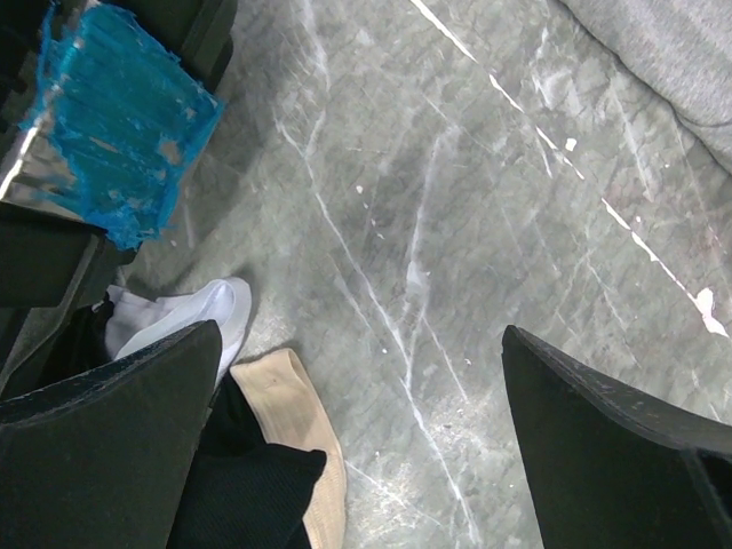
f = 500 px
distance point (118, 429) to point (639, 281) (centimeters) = 29
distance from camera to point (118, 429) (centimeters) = 9
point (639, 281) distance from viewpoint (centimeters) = 29
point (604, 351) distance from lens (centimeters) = 29
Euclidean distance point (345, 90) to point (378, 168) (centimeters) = 5
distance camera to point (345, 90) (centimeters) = 29
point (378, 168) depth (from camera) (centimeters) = 29
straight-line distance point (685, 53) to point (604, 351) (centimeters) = 17
